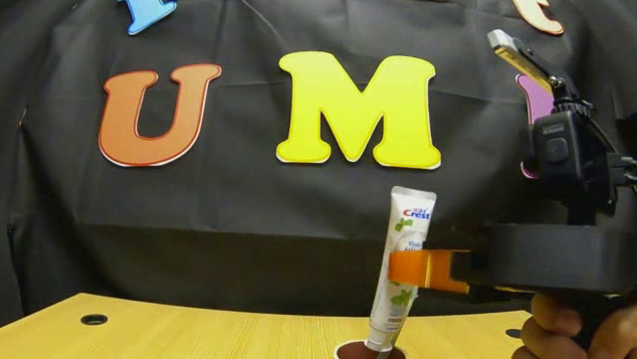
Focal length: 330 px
Check the photo: how much farther is pixel x=323, y=69 than pixel x=282, y=297 (centimetres)?
roughly 9.0 cm
Measure pixel x=323, y=69 to pixel x=169, y=25, straight line. Use centimetres.
roughly 43.5 cm
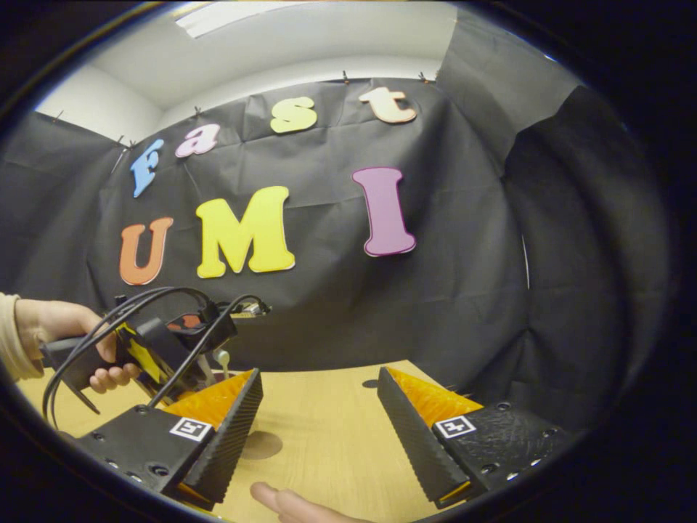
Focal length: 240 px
Measure pixel x=357, y=423 to pixel x=174, y=163, straight line. Use centimetres.
roughly 136.0 cm
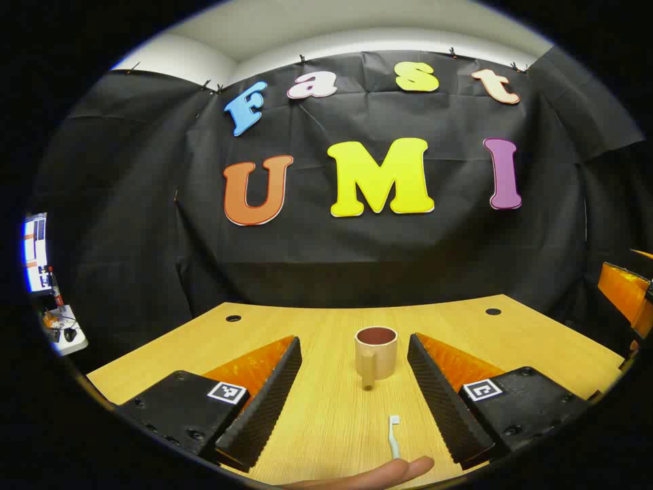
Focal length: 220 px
Measure pixel x=378, y=228 to pixel x=361, y=314, straight line. Use centimetres.
roughly 30.1 cm
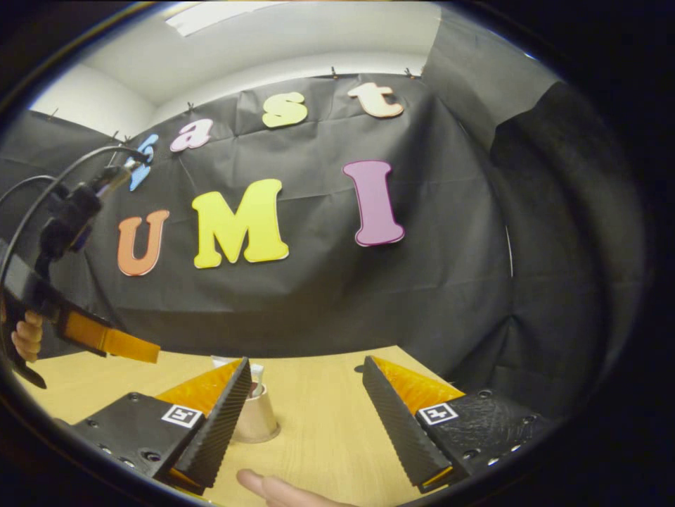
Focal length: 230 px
Measure pixel x=139, y=315 to pixel x=216, y=269, straight line. Use centimetres.
roughly 45.8 cm
